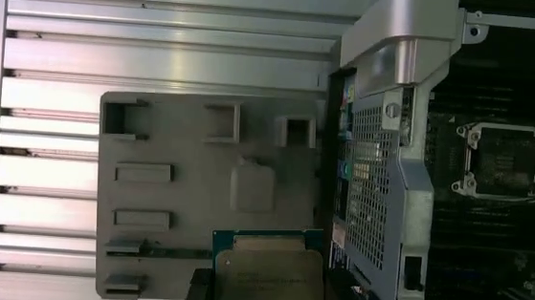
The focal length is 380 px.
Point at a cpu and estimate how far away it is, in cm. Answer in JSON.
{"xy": [269, 292], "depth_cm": 14.9}
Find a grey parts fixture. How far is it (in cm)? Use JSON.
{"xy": [189, 191], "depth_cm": 37.9}
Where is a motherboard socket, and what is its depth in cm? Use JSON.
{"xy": [505, 159], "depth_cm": 37.1}
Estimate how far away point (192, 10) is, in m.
0.39
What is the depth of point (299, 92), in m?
0.39
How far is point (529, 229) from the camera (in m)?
0.37
